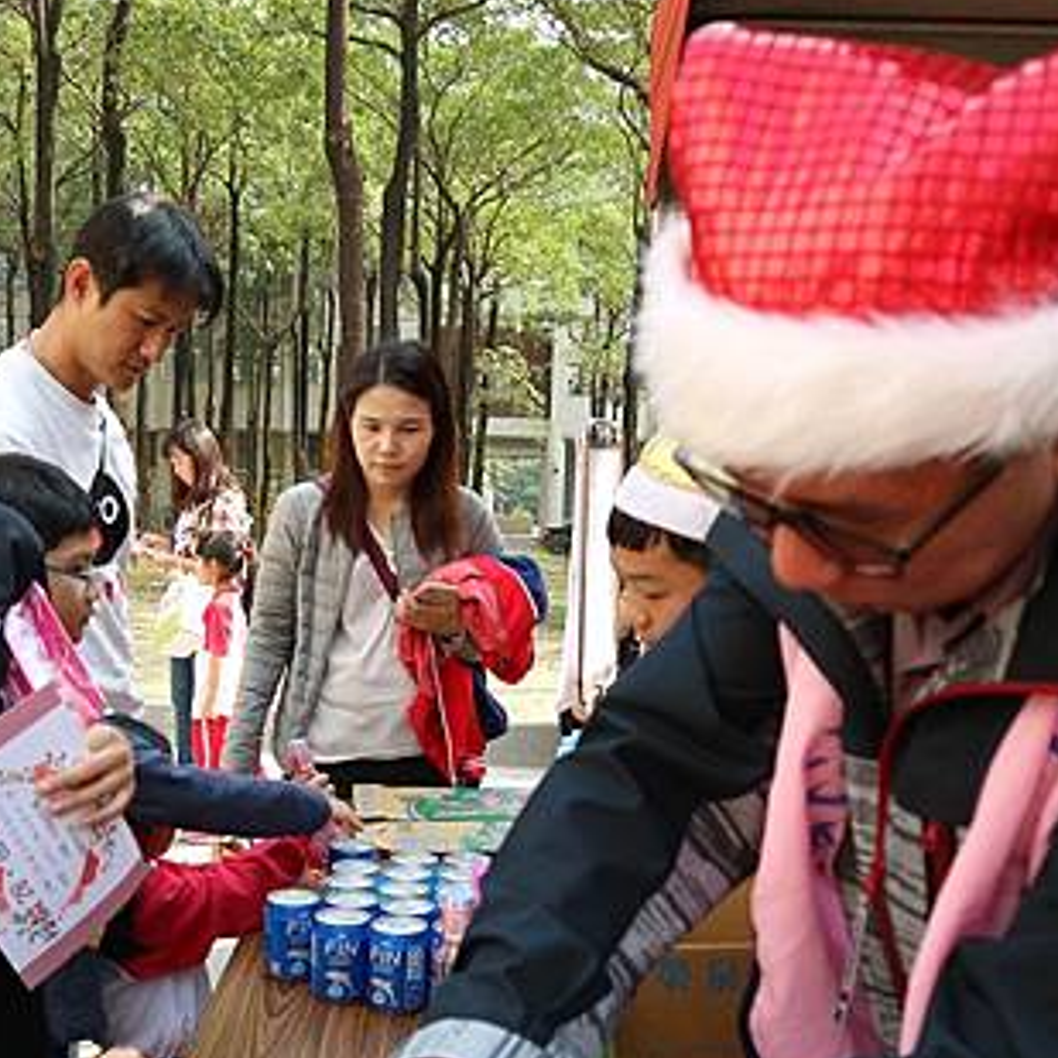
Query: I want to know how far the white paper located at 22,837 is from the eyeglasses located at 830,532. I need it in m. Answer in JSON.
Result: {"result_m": 0.74}
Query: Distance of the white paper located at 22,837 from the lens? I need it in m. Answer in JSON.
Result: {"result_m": 1.70}
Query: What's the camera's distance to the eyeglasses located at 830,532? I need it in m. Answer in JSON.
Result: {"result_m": 1.21}
